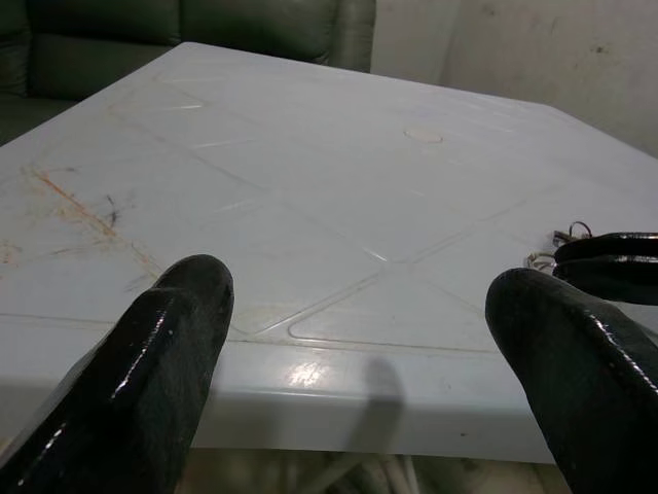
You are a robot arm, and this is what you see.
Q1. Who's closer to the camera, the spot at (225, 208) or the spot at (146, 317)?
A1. the spot at (146, 317)

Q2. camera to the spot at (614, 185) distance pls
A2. roughly 49 centimeters

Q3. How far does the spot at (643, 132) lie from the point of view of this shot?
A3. roughly 81 centimeters

